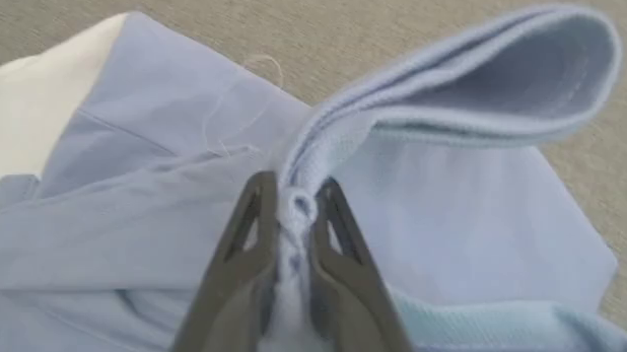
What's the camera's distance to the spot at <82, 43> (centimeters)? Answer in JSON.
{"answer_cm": 24.9}
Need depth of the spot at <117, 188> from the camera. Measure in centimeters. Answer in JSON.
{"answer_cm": 20.0}
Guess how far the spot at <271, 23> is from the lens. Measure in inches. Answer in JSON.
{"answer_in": 11.3}
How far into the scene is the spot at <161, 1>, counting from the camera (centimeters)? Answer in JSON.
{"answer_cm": 28.6}
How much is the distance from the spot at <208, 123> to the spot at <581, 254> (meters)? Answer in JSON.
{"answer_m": 0.184}
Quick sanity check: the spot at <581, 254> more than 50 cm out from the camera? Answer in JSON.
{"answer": false}
